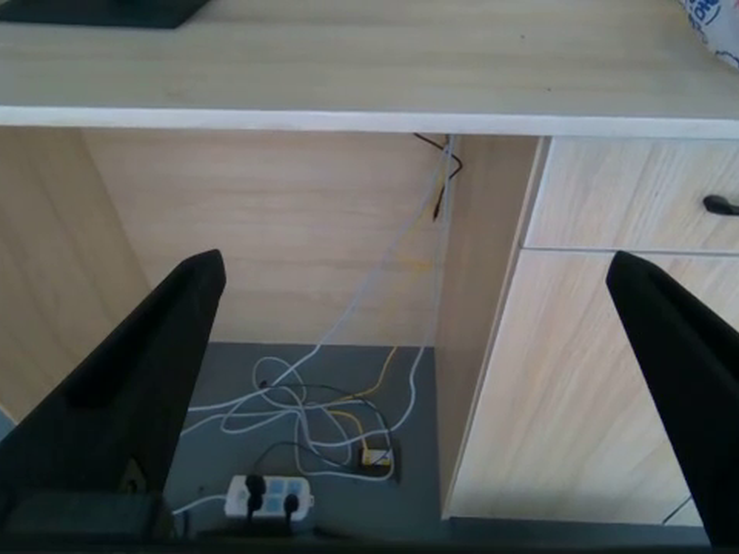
Operator: Point (601, 220) or point (327, 434): which one is farther away from the camera?
(a) point (601, 220)
(b) point (327, 434)
Robot: b
Operator: Point (297, 303) or point (277, 225): which one is farther away from the camera?
(a) point (277, 225)
(b) point (297, 303)
Robot: b
Operator: Point (230, 239) or point (496, 156): which one is farther away from the camera?
(a) point (496, 156)
(b) point (230, 239)
Robot: b
Operator: Work out how far point (14, 459) is from point (496, 156).
(a) 8.2in
(b) 16.6in
(c) 11.7in
(d) 23.6in
Robot: d
Operator: What's the depth of point (14, 459) in this frame?
(a) 5.2in
(b) 2.8in
Robot: b
Operator: What's the straight distance from point (601, 220) over to point (297, 303)?
(a) 59.4in
(b) 169.7in
(c) 100.4in
(d) 35.2in
Robot: d
Operator: How far are point (277, 225) and point (230, 239) from each other?
(a) 4.7in
(b) 9.8in
Robot: a
